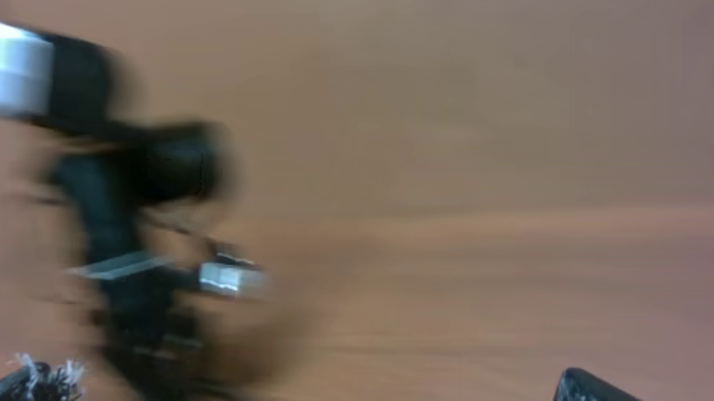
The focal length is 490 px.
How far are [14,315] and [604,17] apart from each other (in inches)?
33.97

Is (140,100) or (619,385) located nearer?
(619,385)

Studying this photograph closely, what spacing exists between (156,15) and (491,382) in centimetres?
70.2

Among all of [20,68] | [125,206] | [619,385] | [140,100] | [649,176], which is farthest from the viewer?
[140,100]

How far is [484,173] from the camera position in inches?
25.10

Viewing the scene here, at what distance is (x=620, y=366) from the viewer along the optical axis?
36.5 centimetres

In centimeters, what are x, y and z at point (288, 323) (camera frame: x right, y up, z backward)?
(-7.3, -13.0, -51.2)

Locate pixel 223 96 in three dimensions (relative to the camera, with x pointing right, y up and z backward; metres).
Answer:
(-0.209, 0.163, -0.757)

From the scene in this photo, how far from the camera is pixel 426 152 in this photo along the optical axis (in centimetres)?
65.7

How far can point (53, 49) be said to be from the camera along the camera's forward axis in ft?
0.961

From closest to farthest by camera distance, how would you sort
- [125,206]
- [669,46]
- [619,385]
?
[125,206] < [619,385] < [669,46]

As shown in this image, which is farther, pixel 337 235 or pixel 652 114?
pixel 337 235

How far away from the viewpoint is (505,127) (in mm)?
604

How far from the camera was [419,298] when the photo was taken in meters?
0.504

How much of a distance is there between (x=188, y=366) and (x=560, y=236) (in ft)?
1.360

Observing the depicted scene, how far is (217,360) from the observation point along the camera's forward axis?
47.4cm

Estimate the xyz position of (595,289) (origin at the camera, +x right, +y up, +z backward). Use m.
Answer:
(0.212, -0.081, -0.458)

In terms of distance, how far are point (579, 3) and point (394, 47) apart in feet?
0.670

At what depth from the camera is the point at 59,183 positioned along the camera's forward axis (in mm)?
323

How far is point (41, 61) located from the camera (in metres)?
0.289

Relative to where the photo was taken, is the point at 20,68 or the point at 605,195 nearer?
the point at 20,68

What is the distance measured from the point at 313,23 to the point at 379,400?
1.571 ft

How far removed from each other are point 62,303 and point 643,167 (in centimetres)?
78.4
